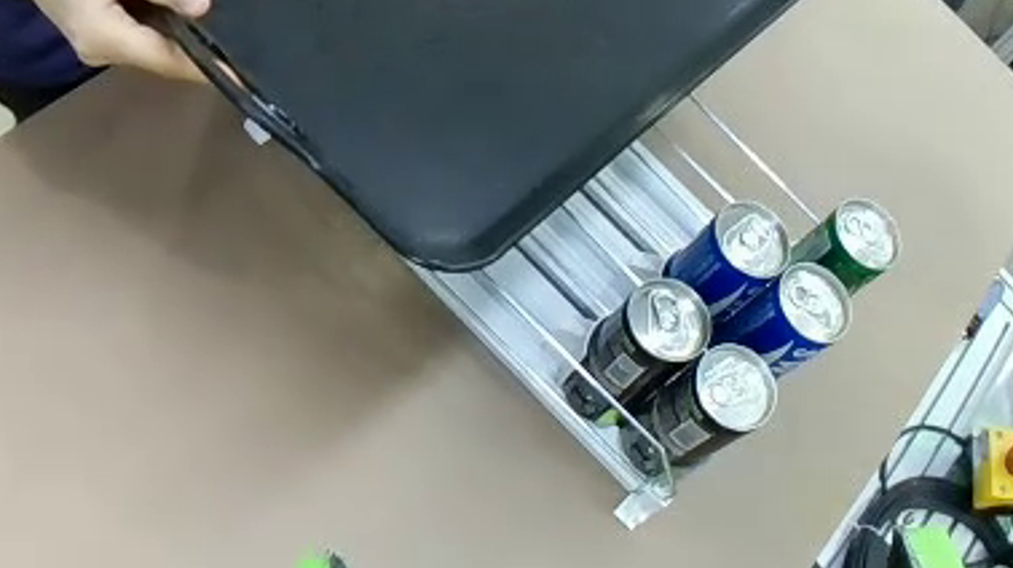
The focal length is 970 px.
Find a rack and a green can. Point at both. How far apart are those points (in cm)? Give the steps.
Rack: at (534, 306), depth: about 65.6 cm
Green can: at (856, 242), depth: about 59.3 cm
Gap in the image plane: about 20.8 cm
Depth gap = 65.6 - 59.3 = 6.3 cm
Straight-line distance = sqrt(gap in the image plane^2 + depth gap^2) = sqrt(20.8^2 + 6.3^2) = 21.7 cm
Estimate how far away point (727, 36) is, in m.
0.588
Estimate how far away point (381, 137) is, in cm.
48.4
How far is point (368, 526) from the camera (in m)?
0.566
